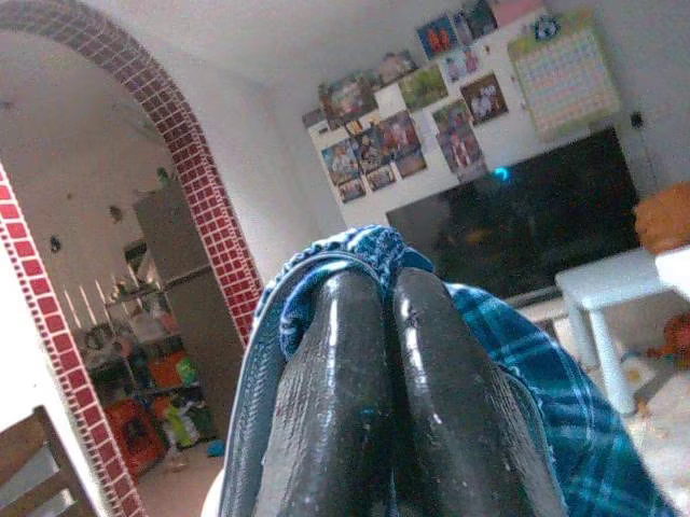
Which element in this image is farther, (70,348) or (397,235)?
(70,348)

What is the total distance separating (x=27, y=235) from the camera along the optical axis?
3.895 ft

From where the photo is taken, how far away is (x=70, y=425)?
1071 millimetres

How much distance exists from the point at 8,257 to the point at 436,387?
54.66 inches

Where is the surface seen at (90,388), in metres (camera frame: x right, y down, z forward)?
(-0.693, 0.353, 1.158)

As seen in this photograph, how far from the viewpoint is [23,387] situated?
1026mm

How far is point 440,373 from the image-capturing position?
0.062 meters

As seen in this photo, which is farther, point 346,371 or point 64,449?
point 64,449

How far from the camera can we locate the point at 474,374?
0.204ft

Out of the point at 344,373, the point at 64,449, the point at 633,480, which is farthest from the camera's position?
the point at 64,449

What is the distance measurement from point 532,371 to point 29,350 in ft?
4.231

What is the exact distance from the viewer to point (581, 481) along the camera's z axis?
10.7cm

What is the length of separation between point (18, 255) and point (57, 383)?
35.6 centimetres

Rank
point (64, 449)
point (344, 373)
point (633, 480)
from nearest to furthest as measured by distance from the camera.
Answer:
point (344, 373)
point (633, 480)
point (64, 449)

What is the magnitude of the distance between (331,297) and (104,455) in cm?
131.2

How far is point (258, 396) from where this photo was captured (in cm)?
9.5

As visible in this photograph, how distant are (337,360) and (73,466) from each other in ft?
3.971

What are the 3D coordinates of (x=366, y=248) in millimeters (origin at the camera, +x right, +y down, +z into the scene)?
(4, -2, 94)

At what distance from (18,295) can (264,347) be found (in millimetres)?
1307

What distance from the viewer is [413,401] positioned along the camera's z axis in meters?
0.062

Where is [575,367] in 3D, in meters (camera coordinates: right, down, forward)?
(0.061, 0.030, 0.116)

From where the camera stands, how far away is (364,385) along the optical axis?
6.1 centimetres

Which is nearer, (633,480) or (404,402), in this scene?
(404,402)
